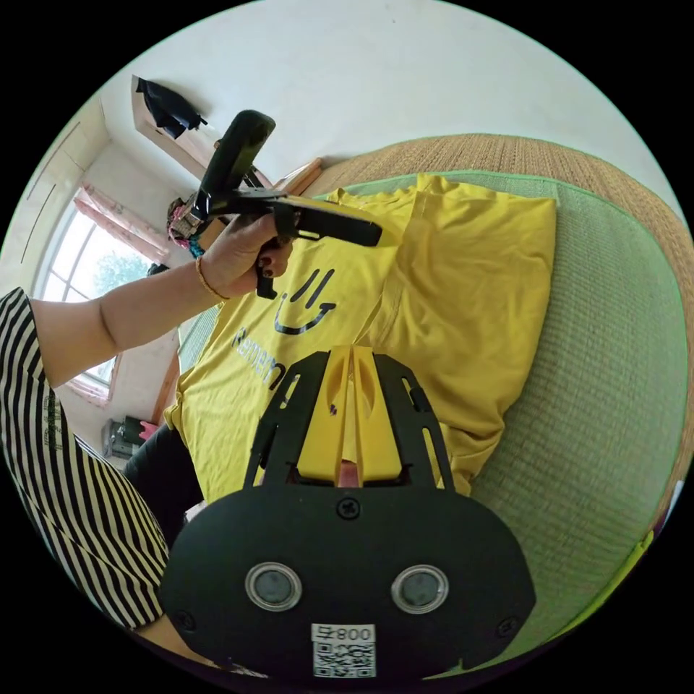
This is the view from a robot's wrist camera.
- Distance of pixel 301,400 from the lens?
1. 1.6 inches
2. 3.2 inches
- 2
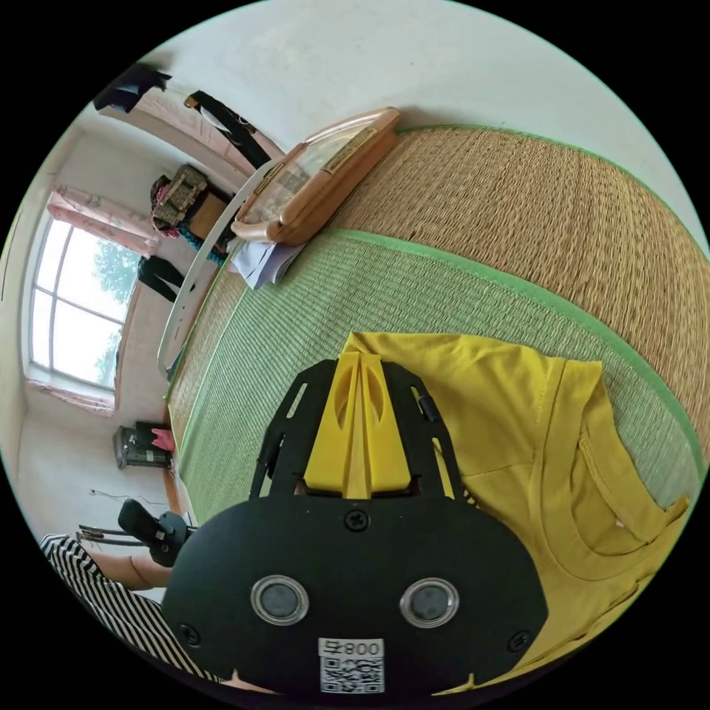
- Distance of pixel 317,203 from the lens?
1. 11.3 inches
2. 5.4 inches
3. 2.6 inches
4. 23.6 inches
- 1
